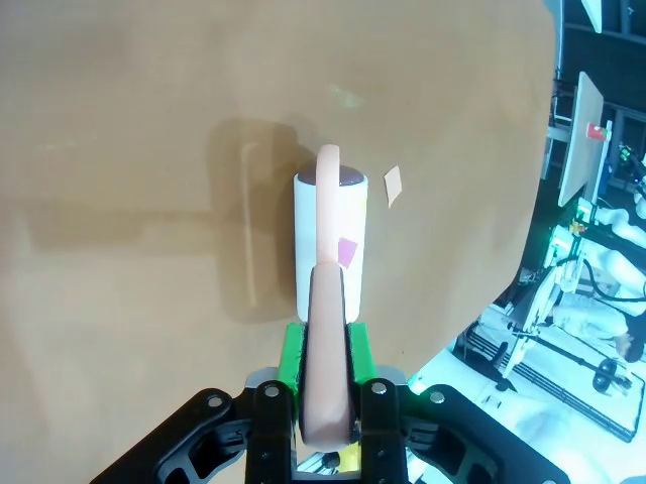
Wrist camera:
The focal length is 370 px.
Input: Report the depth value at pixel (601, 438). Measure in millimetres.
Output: 2341 mm
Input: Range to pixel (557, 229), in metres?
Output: 1.469 m
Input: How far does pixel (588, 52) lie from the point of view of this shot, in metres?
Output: 2.987 m
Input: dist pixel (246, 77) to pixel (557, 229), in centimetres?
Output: 172.2 cm
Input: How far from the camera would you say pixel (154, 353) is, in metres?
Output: 0.200 m
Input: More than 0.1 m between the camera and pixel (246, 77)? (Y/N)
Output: Y
